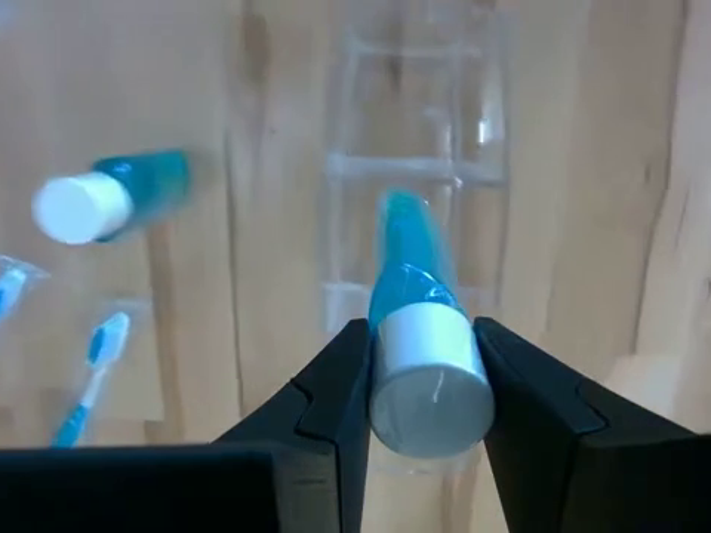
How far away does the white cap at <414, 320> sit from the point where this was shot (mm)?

93 mm

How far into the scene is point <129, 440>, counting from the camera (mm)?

296 mm

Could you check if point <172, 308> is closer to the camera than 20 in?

yes

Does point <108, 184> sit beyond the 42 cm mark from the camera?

no

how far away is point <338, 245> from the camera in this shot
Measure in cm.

26.2 cm

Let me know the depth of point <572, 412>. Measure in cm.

6.4 cm

